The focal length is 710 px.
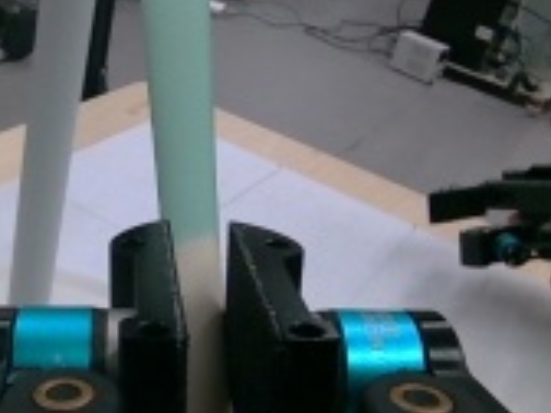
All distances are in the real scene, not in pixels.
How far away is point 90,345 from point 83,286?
35.9 centimetres

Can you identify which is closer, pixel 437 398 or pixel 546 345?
pixel 437 398

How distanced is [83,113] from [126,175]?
13.8 centimetres

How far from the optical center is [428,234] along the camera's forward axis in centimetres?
63.1

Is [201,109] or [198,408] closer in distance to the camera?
[198,408]

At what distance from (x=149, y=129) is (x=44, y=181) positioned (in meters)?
0.41

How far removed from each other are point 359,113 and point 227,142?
2.08 meters

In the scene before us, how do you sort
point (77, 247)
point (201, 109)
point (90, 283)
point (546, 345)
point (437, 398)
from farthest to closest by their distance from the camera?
1. point (546, 345)
2. point (77, 247)
3. point (90, 283)
4. point (201, 109)
5. point (437, 398)

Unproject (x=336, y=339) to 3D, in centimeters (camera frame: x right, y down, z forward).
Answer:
(0.6, 1.4, 7.8)

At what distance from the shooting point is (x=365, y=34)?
367.9 cm

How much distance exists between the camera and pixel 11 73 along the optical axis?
225.9 centimetres

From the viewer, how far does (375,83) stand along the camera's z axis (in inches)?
120.62

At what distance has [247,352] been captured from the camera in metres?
0.09

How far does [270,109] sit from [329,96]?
34.1cm

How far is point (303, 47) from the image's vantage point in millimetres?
3292

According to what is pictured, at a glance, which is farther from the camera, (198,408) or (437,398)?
(198,408)

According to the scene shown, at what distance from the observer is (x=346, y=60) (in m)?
3.24

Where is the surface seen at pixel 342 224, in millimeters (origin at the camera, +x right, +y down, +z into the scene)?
(52, 15, 607)

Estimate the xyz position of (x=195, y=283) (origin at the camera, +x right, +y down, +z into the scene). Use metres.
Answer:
(-0.012, 0.011, 0.103)

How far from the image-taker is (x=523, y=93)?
10.765ft

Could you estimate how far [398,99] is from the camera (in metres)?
2.97

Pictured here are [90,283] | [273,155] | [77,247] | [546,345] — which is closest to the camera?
[90,283]

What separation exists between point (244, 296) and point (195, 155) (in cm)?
3.3
